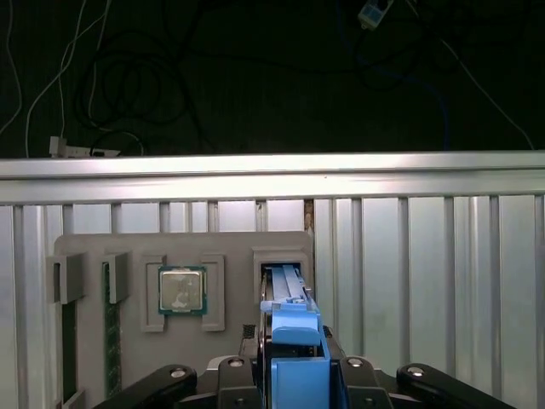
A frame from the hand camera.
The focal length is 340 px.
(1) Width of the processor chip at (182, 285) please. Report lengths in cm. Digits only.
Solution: 3.5
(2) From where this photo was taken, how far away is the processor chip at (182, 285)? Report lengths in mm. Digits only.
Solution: 258
